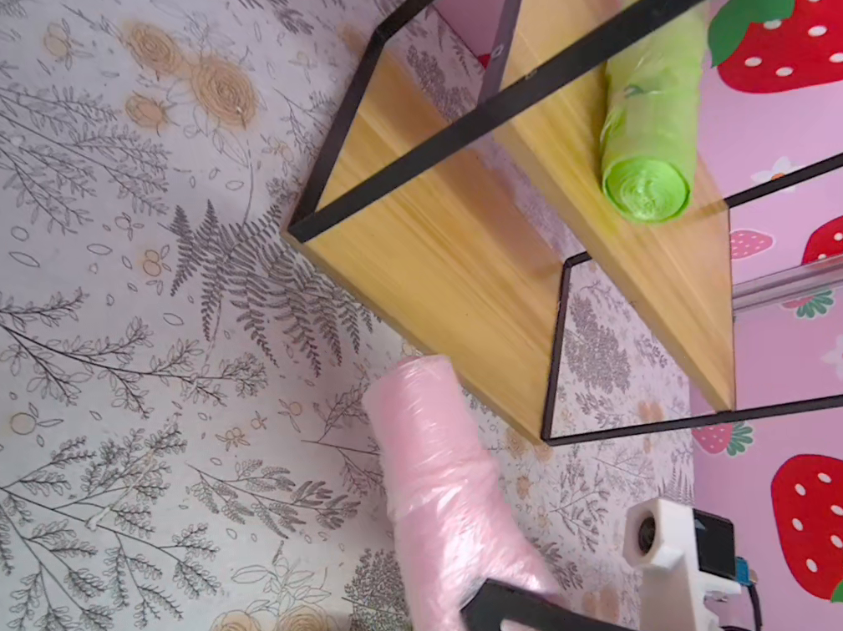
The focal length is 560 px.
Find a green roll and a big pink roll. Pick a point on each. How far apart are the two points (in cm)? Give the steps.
Green roll: pixel (653, 76), depth: about 28.7 cm
Big pink roll: pixel (458, 539), depth: about 23.7 cm
Difference in the image plane: about 23.1 cm
Depth difference = 28.7 - 23.7 = 5.0 cm
Total distance = sqrt(difference in the image plane^2 + depth difference^2) = sqrt(23.1^2 + 5.0^2) = 23.6 cm
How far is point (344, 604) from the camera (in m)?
0.335
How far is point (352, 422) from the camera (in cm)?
36.3
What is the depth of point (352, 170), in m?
0.388
